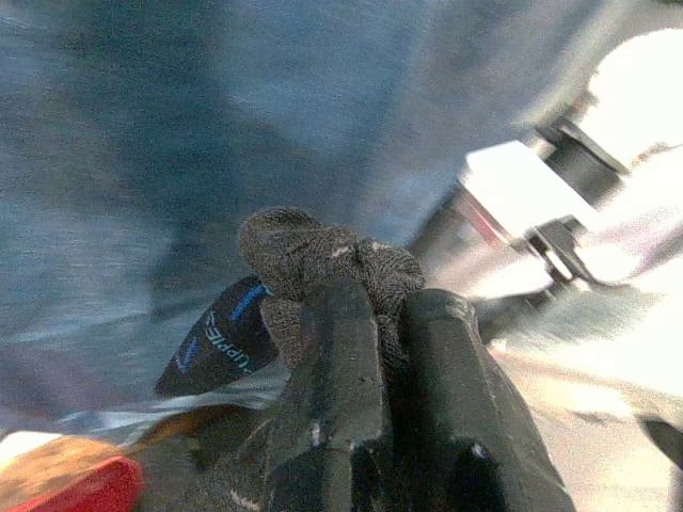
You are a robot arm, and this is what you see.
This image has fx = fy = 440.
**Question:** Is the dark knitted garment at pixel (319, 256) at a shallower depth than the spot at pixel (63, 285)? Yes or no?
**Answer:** Yes

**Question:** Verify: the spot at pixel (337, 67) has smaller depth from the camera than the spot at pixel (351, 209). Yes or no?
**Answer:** Yes

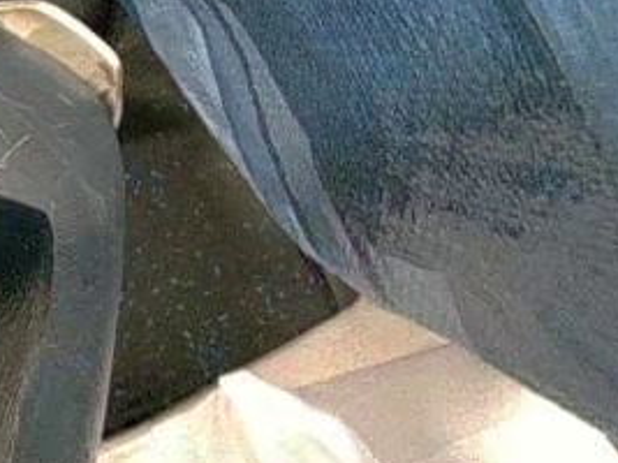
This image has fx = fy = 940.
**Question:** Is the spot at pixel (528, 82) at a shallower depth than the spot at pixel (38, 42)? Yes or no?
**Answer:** Yes

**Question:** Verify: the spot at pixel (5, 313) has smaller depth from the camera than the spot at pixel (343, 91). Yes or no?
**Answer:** Yes

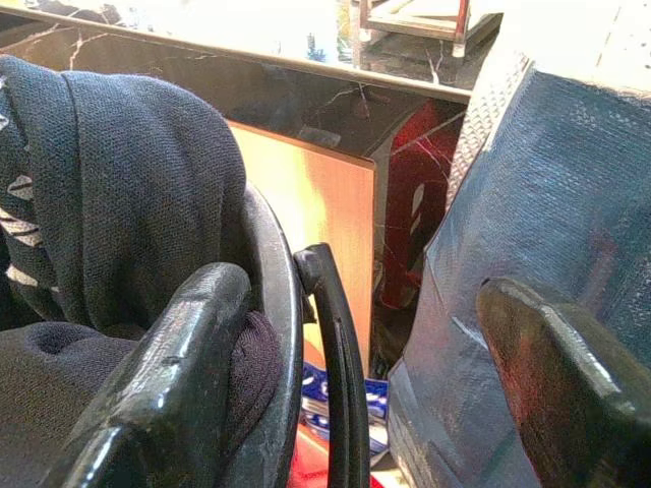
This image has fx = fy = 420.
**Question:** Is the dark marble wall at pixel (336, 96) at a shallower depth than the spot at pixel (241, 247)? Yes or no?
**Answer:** No

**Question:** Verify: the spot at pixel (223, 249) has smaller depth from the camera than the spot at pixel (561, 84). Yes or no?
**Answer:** Yes

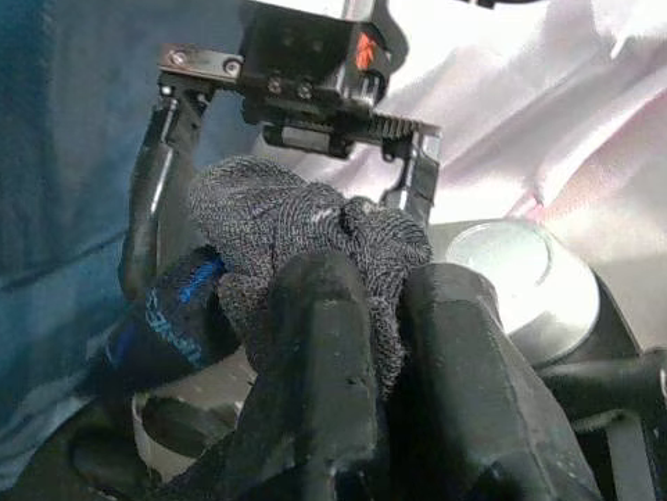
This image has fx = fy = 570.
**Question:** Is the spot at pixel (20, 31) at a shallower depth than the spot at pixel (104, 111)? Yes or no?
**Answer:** Yes

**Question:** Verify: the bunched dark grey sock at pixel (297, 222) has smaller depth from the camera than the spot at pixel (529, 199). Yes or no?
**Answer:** Yes

